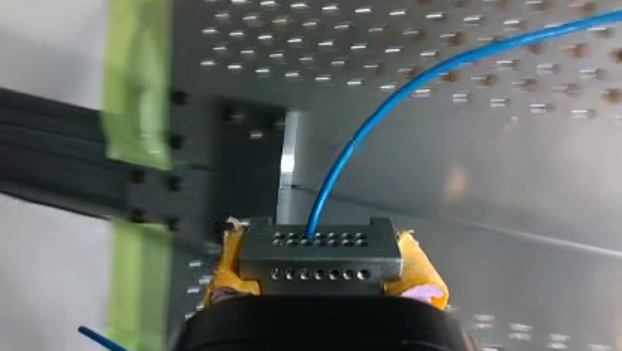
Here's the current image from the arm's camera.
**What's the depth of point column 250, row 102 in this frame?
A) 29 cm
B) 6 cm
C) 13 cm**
A

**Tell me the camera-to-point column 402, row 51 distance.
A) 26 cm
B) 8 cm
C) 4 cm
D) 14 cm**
A

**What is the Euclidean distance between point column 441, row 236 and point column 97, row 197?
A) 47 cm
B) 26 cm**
B

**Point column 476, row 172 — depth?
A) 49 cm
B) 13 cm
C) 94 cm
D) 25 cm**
D

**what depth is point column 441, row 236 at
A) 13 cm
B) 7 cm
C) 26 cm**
C

